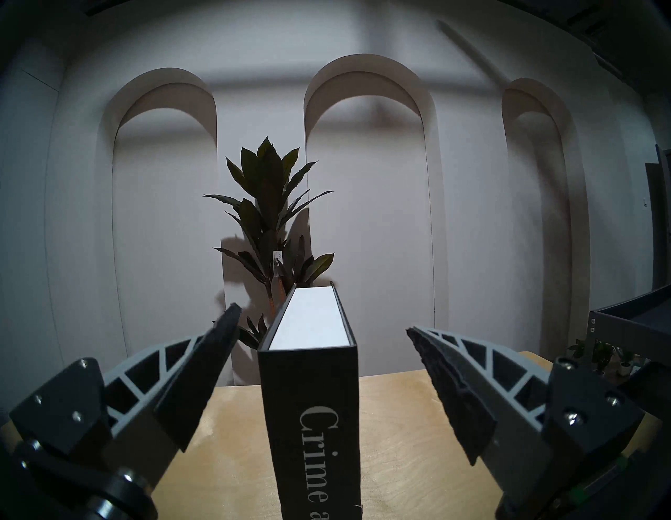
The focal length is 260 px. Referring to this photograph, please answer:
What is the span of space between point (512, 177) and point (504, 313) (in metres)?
0.983

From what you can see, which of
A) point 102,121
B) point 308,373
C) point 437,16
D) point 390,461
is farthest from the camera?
point 437,16

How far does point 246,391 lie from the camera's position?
0.520m

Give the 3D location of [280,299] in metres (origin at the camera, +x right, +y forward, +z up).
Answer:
(-0.249, 1.317, -0.216)

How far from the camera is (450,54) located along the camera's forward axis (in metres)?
1.428

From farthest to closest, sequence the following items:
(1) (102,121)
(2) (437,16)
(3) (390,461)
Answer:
(2) (437,16) → (1) (102,121) → (3) (390,461)

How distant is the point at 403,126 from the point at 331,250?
0.943 meters

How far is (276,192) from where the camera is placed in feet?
3.725

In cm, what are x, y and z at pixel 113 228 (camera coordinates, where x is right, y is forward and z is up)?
(-140.3, 148.5, 19.6)

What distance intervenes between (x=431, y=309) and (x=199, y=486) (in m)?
1.632

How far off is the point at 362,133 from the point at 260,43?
82.7cm

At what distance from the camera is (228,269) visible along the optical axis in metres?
1.385

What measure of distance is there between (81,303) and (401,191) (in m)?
2.131

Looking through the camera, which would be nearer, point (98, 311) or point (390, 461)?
point (390, 461)

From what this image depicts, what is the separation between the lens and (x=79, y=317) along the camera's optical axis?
130.3cm

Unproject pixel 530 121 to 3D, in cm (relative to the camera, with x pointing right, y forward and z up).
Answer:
(157.6, 169.0, 106.9)

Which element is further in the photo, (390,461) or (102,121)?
(102,121)

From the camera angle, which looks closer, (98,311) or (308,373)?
(308,373)

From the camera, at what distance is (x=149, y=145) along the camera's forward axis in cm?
148.1

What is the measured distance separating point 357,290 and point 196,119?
1505 millimetres

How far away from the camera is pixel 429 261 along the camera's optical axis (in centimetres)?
165.4

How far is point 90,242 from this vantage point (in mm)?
1296

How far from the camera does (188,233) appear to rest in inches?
59.88
